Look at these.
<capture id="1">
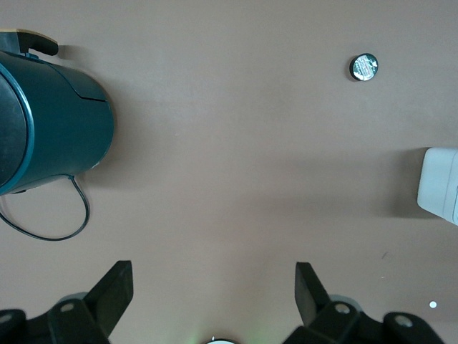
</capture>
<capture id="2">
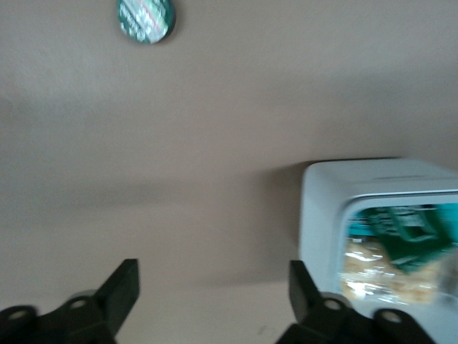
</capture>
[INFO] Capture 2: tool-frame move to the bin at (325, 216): Right 3.8 in / up 0.7 in / forward 3.6 in
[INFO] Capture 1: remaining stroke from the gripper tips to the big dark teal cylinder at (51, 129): 9.7 in
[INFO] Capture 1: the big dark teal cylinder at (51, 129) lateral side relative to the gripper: Left
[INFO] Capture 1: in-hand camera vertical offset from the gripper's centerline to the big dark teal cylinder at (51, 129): Up 4.2 in
